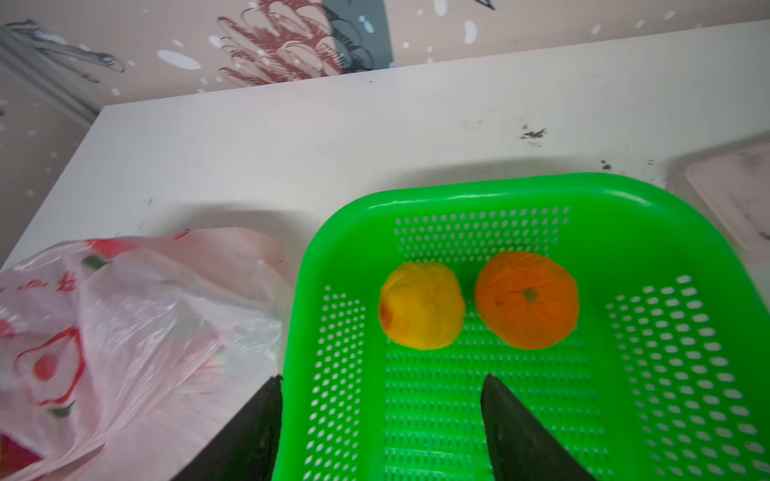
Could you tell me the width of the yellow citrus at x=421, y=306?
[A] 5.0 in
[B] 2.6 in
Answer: [B]
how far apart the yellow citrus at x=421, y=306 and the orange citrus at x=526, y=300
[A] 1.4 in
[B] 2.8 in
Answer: [B]
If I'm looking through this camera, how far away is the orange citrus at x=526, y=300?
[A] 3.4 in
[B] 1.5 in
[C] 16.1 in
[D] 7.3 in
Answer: [D]
